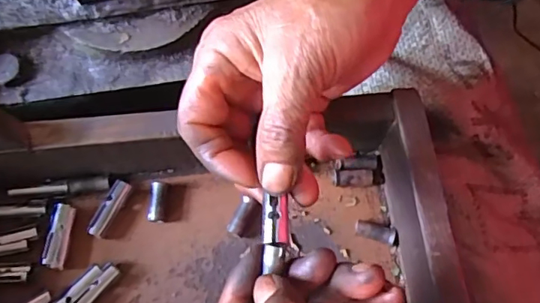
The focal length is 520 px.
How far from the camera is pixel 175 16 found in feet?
1.042

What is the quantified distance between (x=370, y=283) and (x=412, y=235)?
0.093 m

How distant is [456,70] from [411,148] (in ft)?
0.296

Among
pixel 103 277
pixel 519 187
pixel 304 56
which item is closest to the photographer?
pixel 304 56

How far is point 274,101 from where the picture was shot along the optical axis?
22.5cm

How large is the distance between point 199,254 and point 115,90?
4.52 inches

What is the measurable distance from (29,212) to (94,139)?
0.073m

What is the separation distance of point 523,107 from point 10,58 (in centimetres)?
70.2

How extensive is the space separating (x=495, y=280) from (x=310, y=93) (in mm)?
185

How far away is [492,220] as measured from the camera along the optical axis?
32.9cm

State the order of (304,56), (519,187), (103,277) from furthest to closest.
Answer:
(519,187), (103,277), (304,56)

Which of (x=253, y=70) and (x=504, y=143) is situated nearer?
(x=253, y=70)

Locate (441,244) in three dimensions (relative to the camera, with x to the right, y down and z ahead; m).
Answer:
(0.089, 0.049, 0.270)

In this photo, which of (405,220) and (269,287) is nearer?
(269,287)

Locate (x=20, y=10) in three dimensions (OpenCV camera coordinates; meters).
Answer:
(-0.148, -0.084, 0.308)

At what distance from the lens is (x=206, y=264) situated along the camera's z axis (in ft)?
1.044

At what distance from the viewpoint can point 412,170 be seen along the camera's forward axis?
28.6cm

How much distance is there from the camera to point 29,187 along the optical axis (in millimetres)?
321

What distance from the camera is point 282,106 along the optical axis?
223mm

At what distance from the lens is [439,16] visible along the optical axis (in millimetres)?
347

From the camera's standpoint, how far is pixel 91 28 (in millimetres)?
313

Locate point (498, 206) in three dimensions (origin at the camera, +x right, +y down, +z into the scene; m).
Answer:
(0.147, 0.035, 0.334)

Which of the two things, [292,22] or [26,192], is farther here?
[26,192]
